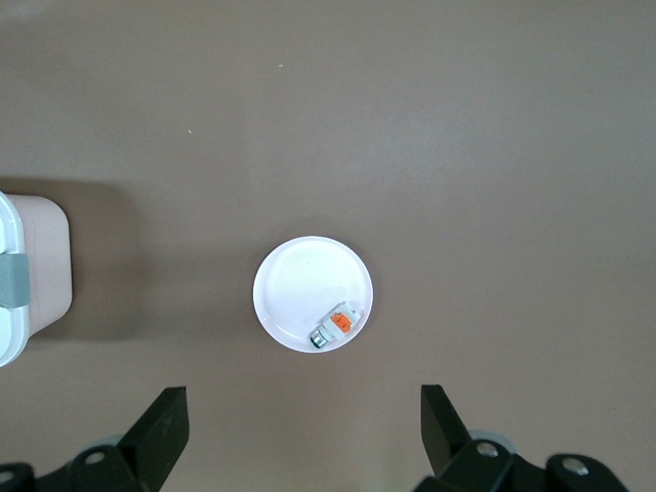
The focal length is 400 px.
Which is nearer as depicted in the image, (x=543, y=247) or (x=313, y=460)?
(x=543, y=247)

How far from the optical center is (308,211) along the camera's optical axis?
24.08 inches

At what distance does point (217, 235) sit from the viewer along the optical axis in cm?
61.6

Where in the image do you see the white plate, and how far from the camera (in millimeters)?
(298, 278), 621 millimeters

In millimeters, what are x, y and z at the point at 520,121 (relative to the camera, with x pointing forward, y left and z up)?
(593, -286, 190)

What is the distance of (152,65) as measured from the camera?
1.906ft

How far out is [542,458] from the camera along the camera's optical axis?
2.206 ft

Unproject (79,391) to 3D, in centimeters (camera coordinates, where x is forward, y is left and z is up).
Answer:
(65.2, 41.7, -23.8)

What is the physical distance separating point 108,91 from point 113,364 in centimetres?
42.9

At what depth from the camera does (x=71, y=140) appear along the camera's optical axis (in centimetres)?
59.5

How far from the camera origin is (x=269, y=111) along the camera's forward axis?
1.938ft

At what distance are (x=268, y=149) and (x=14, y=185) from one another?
1.293ft

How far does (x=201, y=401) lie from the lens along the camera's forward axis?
2.149 ft

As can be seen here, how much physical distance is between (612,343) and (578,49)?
46.4cm

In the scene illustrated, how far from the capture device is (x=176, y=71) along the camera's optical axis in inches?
22.92

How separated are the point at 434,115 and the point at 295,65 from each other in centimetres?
21.8

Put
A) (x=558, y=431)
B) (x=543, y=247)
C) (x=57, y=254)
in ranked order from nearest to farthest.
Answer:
(x=57, y=254) → (x=543, y=247) → (x=558, y=431)

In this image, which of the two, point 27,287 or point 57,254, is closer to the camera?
point 27,287
